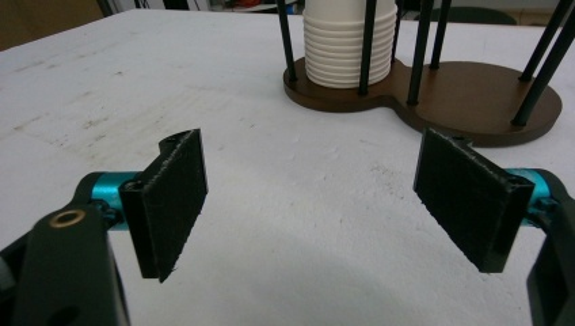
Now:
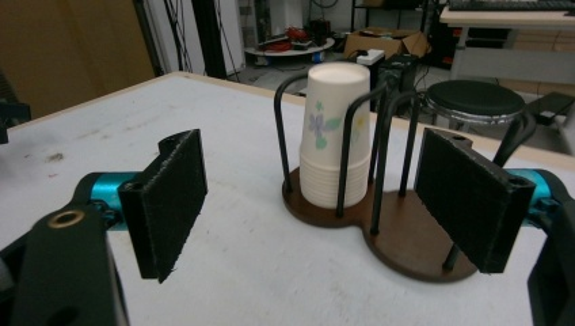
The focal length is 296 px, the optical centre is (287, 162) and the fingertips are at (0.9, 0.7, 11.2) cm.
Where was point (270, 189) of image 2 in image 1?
[267, 87]
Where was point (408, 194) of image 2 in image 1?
[441, 66]
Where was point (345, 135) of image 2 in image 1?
out of view
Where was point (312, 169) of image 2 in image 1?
[325, 31]
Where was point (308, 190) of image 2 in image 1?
[319, 69]
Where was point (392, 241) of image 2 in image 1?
[437, 108]
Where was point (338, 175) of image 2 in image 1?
[362, 33]
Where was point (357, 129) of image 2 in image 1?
out of view
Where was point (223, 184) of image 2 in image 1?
[208, 88]
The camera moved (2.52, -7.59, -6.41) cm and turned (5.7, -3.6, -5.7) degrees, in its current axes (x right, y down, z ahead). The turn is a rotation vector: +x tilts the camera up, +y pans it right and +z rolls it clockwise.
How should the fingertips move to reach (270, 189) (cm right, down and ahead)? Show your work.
Same point in image 1: (267, 87)
Lens distortion: small
With the camera's turn undone = (267, 87) rotated by (-5.7, 3.6, 5.7) degrees = (292, 117)
Shift in y = 117 - 189 = -72 px
Pixels from centre = 117 - 162 = -45 px
Depth = (focal length · move down - pixels from centre · move ahead) / shift = (296 · (-7.59) - (-45) · (-6.41)) / (-72) = (-2246.64 - 288.45) / (-72) = -2535.09 / (-72) = 35.2 cm
Right of the camera = (x - centre x) · depth / focal length = (270 - 287) · 35.2 / 296 = -2.0 cm
Down from the camera = (y - centre y) · depth / focal length = (189 - 162) · 35.2 / 296 = 3.2 cm
From the fingertips = (right, down, depth) - fingertips = (-2.0, 3.2, 35.2) - (0.9, 0.7, 11.2) = (-2.9, 2.5, 24.0) cm
Between the fingers? no
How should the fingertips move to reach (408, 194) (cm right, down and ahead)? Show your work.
Same point in image 1: (441, 66)
Lens distortion: small
With the camera's turn undone = (441, 66) rotated by (-5.7, 3.6, 5.7) degrees = (469, 111)
Shift in y = 111 - 194 = -83 px
Pixels from centre = 111 - 162 = -51 px
Depth = (focal length · move down - pixels from centre · move ahead) / shift = (296 · (-7.59) - (-51) · (-6.41)) / (-83) = (-2246.64 - 326.91) / (-83) = -2573.55 / (-83) = 31.0 cm
Right of the camera = (x - centre x) · depth / focal length = (408 - 287) · 31.0 / 296 = 12.7 cm
Down from the camera = (y - centre y) · depth / focal length = (194 - 162) · 31.0 / 296 = 3.4 cm
From the fingertips = (right, down, depth) - fingertips = (12.7, 3.4, 31.0) - (0.9, 0.7, 11.2) = (11.8, 2.7, 19.8) cm
Between the fingers? no
